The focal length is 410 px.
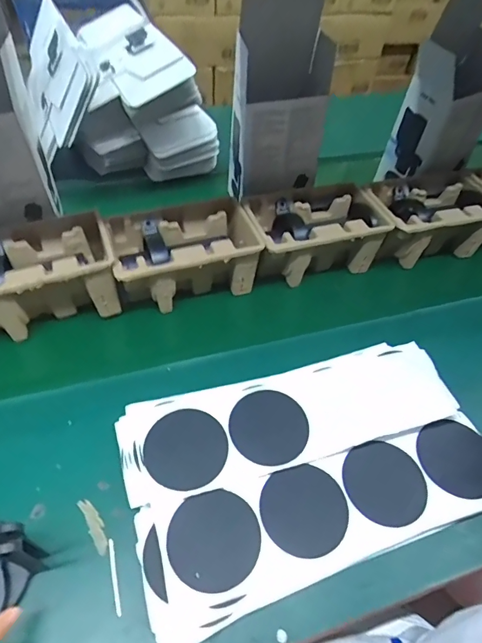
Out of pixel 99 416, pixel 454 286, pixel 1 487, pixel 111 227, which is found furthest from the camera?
pixel 454 286

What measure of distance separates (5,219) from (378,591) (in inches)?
29.08

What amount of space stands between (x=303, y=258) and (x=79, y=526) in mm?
486

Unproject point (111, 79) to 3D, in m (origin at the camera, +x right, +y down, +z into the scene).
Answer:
(-0.269, -0.500, 0.841)

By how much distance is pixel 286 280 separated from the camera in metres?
0.705

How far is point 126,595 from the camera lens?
0.408m

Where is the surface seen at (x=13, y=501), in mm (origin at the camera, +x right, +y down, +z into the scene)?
(-254, 201, 454)

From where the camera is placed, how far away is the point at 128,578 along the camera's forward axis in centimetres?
41.8

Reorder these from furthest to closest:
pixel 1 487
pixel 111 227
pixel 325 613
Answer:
pixel 111 227 > pixel 1 487 > pixel 325 613

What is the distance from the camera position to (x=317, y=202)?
734mm

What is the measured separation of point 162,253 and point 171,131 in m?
0.438

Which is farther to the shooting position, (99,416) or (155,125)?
(155,125)

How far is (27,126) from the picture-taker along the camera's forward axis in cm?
62.9

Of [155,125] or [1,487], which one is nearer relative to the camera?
[1,487]

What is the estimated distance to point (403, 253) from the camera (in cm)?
73.7

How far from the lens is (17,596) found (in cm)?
38.6

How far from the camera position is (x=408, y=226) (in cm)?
65.9

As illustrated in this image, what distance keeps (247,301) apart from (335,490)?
0.346 m

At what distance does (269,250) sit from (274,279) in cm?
8.7

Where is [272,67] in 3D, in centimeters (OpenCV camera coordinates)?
(6.7, -53.8, 86.0)

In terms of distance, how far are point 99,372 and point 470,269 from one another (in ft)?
2.400

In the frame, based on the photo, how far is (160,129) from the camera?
88.8 centimetres

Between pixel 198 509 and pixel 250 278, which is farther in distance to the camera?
pixel 250 278
